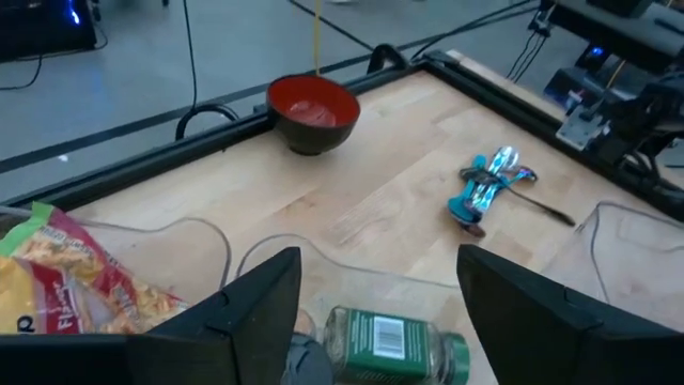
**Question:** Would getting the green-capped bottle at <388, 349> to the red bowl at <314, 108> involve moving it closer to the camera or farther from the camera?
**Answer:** farther

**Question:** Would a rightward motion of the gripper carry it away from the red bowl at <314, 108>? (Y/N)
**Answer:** Y

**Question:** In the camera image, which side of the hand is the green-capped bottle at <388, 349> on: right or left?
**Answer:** right

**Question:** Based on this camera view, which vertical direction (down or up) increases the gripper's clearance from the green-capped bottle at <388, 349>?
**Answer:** up

